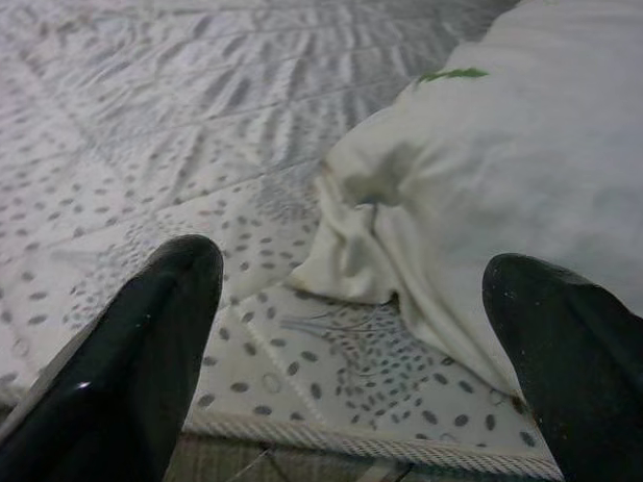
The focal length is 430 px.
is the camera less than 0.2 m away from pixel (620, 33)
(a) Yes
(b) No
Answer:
b
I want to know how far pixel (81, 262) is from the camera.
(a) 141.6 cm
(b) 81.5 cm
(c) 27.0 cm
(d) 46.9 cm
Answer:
c
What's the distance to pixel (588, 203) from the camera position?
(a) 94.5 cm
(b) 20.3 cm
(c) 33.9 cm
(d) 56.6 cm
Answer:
b
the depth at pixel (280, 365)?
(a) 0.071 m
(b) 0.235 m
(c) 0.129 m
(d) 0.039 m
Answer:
b
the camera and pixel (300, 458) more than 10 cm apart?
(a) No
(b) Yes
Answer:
b
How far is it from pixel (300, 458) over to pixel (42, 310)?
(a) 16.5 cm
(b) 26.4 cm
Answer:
a
